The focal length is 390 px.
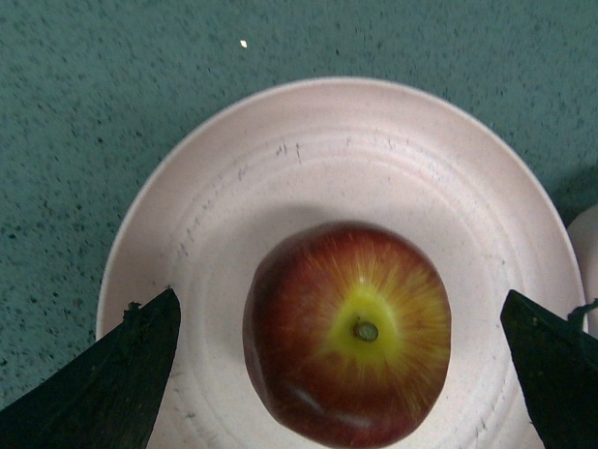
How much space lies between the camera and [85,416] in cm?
6.3

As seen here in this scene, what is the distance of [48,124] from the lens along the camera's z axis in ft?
0.611

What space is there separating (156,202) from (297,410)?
10.1 cm

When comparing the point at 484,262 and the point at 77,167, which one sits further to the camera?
the point at 484,262

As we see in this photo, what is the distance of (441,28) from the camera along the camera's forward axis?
0.805 feet

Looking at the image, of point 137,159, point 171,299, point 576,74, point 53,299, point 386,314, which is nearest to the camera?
point 171,299

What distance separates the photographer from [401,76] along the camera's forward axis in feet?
0.759

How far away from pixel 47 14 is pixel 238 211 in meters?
0.142

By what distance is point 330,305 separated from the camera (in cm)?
11.9

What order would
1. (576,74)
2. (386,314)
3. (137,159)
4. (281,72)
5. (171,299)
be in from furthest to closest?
1. (576,74)
2. (281,72)
3. (137,159)
4. (386,314)
5. (171,299)

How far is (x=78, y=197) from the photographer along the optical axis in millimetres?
182

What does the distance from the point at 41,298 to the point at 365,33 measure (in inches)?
8.76

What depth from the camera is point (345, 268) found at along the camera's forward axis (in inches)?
4.87

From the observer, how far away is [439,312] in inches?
4.88

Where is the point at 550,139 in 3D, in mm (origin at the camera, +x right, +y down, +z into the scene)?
(160, -54, 245)

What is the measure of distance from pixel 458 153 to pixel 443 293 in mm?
104

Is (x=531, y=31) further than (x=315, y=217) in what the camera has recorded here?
Yes

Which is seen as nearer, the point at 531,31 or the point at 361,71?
the point at 361,71

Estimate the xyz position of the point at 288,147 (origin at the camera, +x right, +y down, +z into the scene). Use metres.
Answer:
(-0.005, -0.038, 0.192)

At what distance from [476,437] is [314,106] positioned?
7.21 inches

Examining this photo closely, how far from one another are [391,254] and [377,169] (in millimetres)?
89

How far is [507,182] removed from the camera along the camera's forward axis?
203mm

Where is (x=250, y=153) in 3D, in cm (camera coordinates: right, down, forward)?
(-2.3, -3.4, 18.4)
